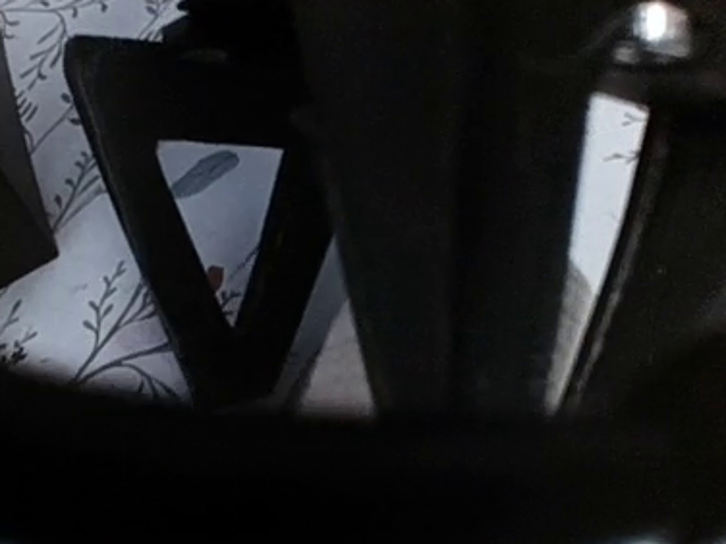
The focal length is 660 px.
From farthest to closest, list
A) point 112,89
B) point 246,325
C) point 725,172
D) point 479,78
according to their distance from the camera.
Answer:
1. point 246,325
2. point 112,89
3. point 725,172
4. point 479,78

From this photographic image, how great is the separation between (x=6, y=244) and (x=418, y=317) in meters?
0.139

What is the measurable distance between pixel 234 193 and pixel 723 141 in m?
0.130

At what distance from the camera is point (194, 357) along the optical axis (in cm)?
12.8

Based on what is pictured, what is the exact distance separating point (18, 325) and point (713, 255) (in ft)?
0.506

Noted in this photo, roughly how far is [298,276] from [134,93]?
51mm

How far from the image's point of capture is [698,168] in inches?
2.41

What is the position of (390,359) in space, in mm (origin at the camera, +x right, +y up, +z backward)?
(2, -7, -54)

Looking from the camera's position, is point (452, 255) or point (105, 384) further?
point (105, 384)

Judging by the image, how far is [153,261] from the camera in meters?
0.122

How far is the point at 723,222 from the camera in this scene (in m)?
0.061

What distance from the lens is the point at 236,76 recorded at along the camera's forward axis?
0.418 ft

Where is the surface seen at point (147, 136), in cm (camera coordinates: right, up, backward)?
(-4.1, 2.6, -11.9)

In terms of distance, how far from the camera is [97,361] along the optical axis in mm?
145

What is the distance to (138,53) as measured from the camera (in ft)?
0.378

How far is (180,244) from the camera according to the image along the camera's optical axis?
12.5cm

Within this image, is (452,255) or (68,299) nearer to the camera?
(452,255)

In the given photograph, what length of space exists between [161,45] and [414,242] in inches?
3.67

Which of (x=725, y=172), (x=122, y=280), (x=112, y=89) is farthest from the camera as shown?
(x=122, y=280)

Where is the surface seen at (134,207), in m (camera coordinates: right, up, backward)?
(-0.043, 0.012, -0.119)

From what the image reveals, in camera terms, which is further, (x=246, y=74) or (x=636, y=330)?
(x=246, y=74)

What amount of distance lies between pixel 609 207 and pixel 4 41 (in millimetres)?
233

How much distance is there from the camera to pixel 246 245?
6.27 inches
